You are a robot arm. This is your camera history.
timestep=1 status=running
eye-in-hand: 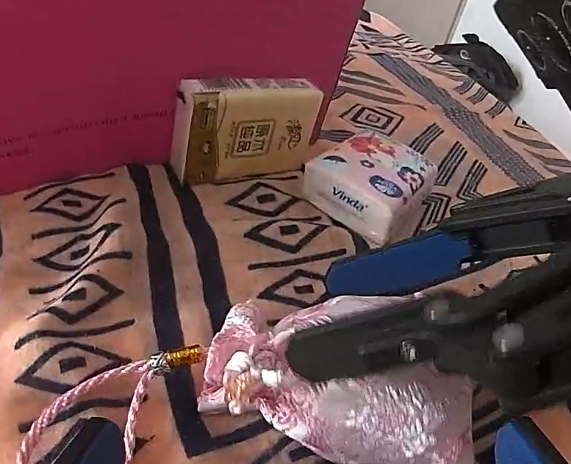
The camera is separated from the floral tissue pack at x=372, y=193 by 22.3 centimetres.
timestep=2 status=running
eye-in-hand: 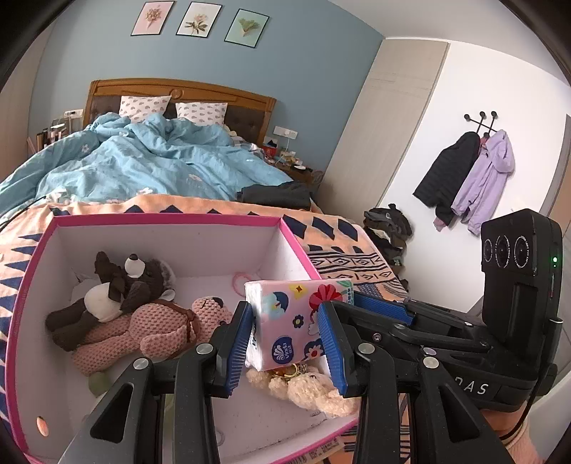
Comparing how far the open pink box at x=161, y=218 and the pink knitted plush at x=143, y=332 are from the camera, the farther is the open pink box.
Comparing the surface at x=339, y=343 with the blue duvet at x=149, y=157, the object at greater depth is the blue duvet at x=149, y=157.
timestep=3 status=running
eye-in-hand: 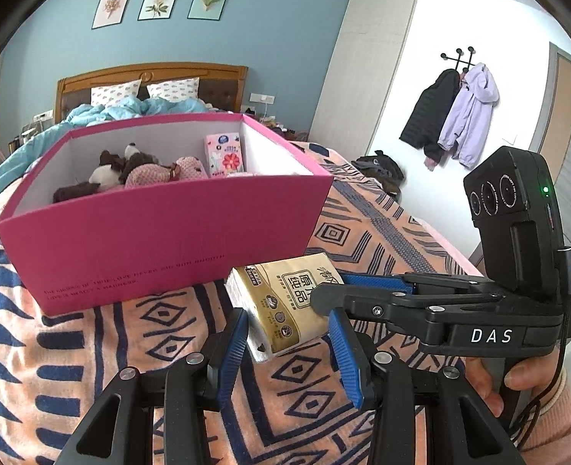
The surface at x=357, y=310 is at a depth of 11.3 centimetres.
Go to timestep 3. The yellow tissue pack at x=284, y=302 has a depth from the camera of 12.5 centimetres.
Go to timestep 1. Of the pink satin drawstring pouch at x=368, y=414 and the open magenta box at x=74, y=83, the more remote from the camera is the open magenta box.
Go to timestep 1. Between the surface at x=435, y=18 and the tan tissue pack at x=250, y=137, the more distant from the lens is the surface at x=435, y=18.
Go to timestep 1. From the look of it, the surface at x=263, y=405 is 13.4 centimetres from the camera.
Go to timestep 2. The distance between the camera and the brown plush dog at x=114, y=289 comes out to 17.1 centimetres.
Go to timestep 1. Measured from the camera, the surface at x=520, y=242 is 16.0 centimetres away.
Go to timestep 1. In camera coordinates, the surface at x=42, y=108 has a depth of 18.8 centimetres.
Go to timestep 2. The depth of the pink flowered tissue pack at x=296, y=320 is 12.4 centimetres.
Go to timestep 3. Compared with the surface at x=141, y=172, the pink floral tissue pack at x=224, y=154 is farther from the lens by 12.5 centimetres.
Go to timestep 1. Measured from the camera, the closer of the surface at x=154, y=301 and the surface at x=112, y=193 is the surface at x=154, y=301.
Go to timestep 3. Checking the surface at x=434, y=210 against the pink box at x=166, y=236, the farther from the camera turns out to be the surface at x=434, y=210.
